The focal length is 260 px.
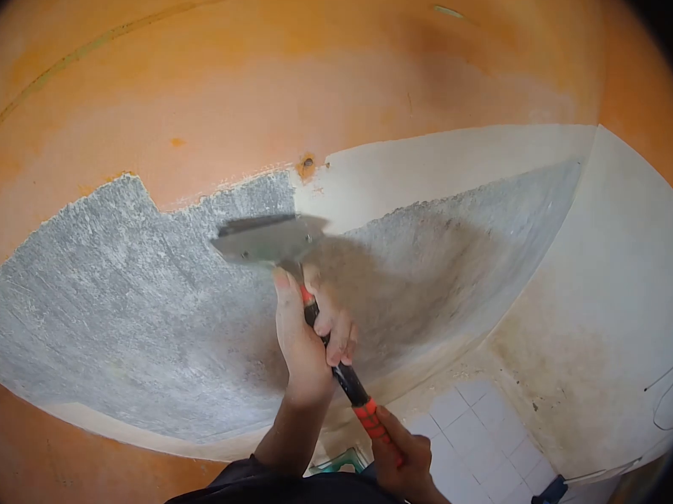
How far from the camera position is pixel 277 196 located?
23.4 cm

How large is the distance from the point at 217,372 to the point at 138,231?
0.303 metres

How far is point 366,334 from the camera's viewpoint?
1.744 ft

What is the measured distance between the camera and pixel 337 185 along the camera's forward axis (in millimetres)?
257

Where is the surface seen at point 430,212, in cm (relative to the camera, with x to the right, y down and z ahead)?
(13.6, -5.7, 35.8)

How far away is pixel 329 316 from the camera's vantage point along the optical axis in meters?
0.221

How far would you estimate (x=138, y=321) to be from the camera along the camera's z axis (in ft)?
0.775

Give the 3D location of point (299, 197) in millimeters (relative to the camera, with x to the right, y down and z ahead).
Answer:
(-35, -52, 247)

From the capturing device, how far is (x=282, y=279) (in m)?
0.219

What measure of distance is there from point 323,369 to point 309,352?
2.2 cm

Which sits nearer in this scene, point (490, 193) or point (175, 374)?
point (175, 374)

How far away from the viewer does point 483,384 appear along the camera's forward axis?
183.9cm

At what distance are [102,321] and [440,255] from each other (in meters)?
0.535

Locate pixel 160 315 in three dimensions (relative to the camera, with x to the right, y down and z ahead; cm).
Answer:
(-20.5, 7.4, 25.0)

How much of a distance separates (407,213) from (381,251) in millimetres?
65

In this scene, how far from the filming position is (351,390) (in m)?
0.231

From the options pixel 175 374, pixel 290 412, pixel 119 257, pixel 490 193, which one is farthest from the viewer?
pixel 490 193

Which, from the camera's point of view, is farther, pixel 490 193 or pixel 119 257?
pixel 490 193

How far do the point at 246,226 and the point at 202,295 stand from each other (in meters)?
0.107

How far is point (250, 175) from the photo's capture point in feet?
0.683

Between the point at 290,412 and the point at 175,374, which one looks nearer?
the point at 290,412

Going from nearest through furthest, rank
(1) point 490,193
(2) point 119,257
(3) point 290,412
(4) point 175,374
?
(2) point 119,257
(3) point 290,412
(4) point 175,374
(1) point 490,193

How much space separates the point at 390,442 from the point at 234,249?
25.0cm
